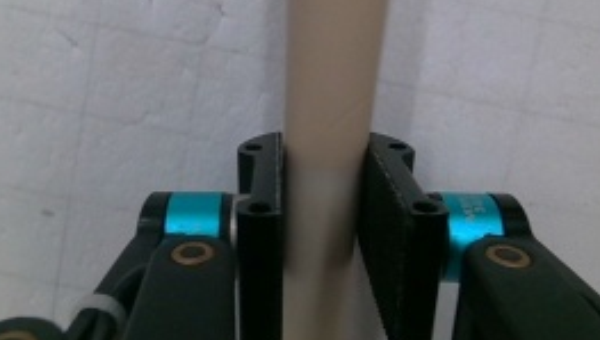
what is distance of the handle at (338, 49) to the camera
8.0 cm
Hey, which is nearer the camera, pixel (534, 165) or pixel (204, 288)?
pixel (204, 288)
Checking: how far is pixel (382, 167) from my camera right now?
8.2 cm
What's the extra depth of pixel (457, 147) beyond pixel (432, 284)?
4.0 cm
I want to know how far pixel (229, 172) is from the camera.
11.1 cm
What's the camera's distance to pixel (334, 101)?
8.2 cm
